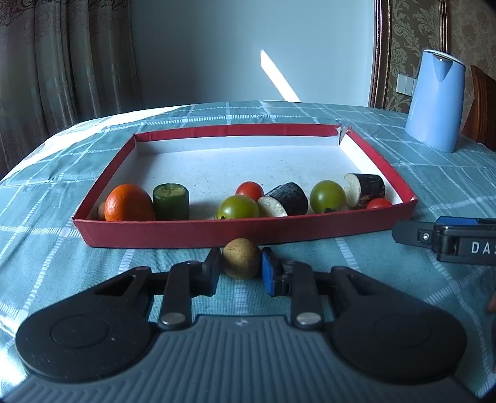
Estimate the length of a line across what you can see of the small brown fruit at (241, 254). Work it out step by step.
True span ≈ 2.6 cm
Endpoints: (241, 238), (241, 278)
Apparent span = 278 - 238 = 40 px
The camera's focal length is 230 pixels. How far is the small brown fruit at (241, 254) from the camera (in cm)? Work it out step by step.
Distance from the camera = focal length × true span / apparent span = 230 × 2.6 / 40 = 14.9 cm
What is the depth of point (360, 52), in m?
0.782
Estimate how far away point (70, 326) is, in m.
0.045
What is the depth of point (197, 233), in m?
0.160
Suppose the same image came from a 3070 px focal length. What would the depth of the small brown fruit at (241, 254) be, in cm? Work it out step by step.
Distance from the camera = focal length × true span / apparent span = 3070 × 2.6 / 40 = 199.6 cm
